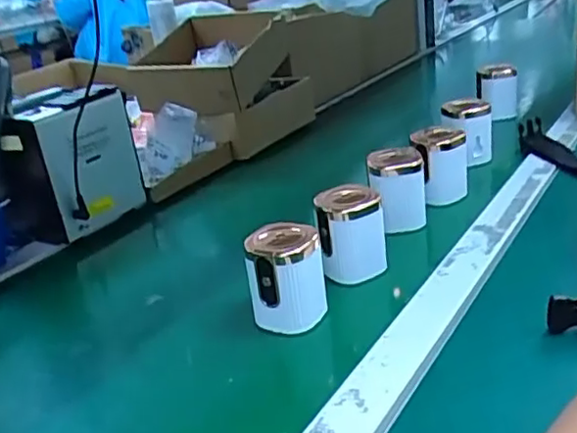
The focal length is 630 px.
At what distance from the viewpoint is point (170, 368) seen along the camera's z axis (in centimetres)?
49.1

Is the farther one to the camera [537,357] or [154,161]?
[154,161]

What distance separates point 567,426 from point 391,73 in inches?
42.78

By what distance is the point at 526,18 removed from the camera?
7.245 ft

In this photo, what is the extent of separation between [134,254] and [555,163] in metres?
0.51

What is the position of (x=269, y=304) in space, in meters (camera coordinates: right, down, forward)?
(-0.014, 0.068, 0.489)

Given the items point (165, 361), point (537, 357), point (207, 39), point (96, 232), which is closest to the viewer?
point (537, 357)

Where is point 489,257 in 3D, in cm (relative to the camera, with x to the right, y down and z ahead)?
(17.6, 3.6, 55.4)

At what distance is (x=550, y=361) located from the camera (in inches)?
16.80

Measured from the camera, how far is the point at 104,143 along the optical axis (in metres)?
0.72

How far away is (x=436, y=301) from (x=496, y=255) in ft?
0.29

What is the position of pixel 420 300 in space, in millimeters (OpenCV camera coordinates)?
(106, 67, 506)

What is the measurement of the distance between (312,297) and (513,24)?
6.321 ft

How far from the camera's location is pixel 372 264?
0.55 m

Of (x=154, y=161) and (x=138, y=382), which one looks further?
(x=154, y=161)

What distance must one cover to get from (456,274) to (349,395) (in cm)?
17.1

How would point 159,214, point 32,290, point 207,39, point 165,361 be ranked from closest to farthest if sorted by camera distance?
point 165,361 → point 32,290 → point 159,214 → point 207,39

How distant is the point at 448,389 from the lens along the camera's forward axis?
0.41 meters

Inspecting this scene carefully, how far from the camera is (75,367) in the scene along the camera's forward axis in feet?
1.69

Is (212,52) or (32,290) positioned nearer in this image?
(32,290)

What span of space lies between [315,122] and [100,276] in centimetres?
47.3

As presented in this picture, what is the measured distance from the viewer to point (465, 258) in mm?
556

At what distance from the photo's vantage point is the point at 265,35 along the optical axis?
2.921 feet
